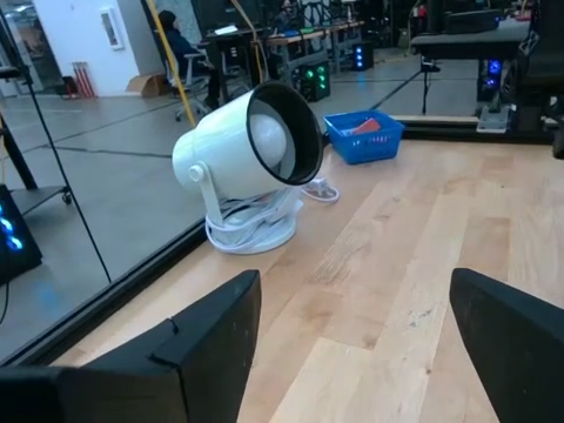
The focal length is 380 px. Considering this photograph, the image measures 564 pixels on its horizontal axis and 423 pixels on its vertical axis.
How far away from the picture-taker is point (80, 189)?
3.141 metres

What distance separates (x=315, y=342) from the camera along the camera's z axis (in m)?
0.317

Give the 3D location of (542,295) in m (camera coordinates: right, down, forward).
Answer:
(0.232, 0.075, 0.316)

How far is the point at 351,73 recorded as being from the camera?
18.100 ft

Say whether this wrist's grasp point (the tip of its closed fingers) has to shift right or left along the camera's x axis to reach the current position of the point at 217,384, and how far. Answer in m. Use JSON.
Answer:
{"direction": "left", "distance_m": 0.033}

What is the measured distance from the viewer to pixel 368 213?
1.641 ft

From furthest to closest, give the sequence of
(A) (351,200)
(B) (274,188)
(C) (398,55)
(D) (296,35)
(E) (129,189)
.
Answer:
(C) (398,55) > (D) (296,35) > (E) (129,189) > (A) (351,200) > (B) (274,188)

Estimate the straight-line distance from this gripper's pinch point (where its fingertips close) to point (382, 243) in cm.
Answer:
33.8

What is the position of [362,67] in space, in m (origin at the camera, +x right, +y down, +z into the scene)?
(1.157, -2.057, 5.362)

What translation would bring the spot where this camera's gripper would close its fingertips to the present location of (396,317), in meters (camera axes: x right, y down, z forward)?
(0.080, 0.074, 0.219)

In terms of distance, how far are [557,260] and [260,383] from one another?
30.9 cm

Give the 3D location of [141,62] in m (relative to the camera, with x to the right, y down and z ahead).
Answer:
(-1.955, -2.090, 5.563)

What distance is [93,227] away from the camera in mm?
2495

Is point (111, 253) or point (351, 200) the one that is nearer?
point (351, 200)

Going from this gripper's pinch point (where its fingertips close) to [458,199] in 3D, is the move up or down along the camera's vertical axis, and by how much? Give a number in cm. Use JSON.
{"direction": "up", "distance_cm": 3.7}

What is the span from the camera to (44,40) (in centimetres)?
553.3

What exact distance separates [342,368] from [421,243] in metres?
0.191

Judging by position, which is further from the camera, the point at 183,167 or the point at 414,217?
the point at 414,217

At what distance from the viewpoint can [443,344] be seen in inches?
11.42

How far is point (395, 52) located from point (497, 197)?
5.671 meters

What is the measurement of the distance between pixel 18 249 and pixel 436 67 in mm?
2259

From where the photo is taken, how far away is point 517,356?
71 millimetres

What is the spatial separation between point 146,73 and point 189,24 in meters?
1.369

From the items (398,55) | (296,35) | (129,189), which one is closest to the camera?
(129,189)

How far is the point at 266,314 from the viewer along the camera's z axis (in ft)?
1.178

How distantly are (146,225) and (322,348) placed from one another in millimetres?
2256

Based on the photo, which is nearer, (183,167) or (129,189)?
(183,167)
